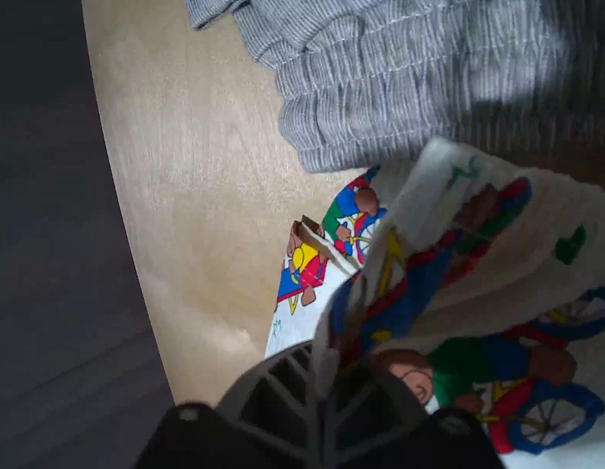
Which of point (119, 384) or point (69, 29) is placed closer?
point (69, 29)

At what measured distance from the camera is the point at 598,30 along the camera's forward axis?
72 mm

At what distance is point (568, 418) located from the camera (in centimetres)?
10.7

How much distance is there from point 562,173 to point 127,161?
0.287m

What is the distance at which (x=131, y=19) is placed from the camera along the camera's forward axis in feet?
0.736

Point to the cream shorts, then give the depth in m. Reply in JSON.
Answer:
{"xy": [582, 338], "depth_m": 0.102}

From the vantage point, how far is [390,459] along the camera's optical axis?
62 mm

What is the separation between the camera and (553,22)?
0.257 feet

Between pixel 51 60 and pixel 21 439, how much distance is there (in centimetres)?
78.0

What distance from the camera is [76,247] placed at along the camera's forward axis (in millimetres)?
765

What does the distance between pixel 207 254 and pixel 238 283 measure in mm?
32

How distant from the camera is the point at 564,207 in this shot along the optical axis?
0.307ft

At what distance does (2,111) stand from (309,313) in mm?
734

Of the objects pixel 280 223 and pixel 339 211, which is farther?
pixel 280 223

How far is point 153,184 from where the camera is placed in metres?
0.270

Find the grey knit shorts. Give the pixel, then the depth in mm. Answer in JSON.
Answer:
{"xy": [394, 17], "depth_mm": 105}

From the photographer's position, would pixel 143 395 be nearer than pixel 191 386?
No

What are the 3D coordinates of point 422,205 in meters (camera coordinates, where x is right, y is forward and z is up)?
(0.030, 0.092, 0.007)

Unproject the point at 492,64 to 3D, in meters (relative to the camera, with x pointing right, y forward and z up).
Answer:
(0.049, 0.090, 0.044)
